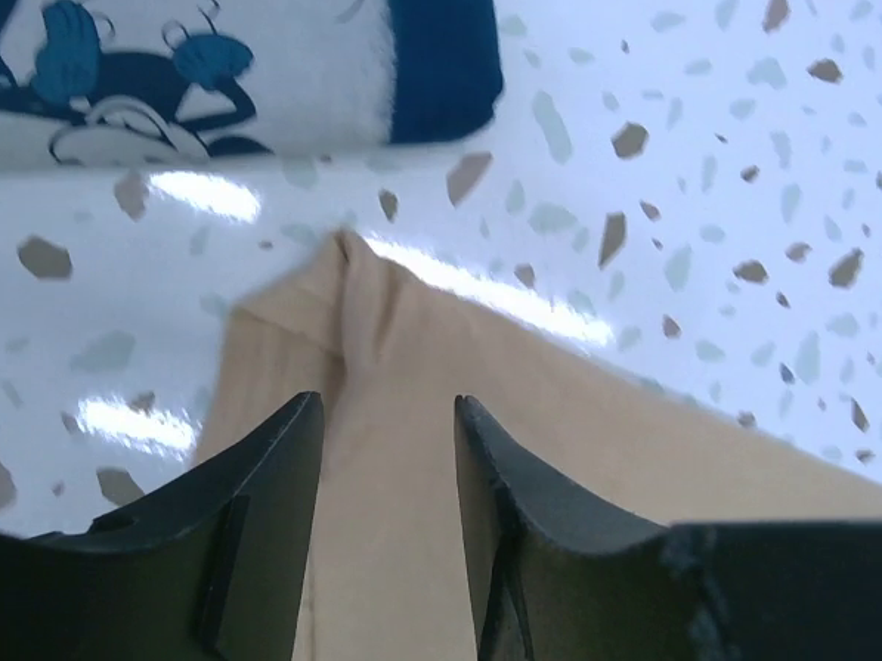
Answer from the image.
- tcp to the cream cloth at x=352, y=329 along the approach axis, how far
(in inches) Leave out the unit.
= 3
